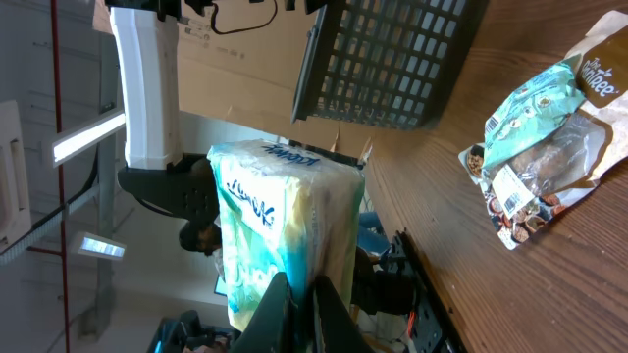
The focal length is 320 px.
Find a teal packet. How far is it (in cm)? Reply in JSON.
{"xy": [535, 111], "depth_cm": 30.9}
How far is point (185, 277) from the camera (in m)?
3.979
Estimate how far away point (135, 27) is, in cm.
34.0
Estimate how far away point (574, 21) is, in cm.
36.7
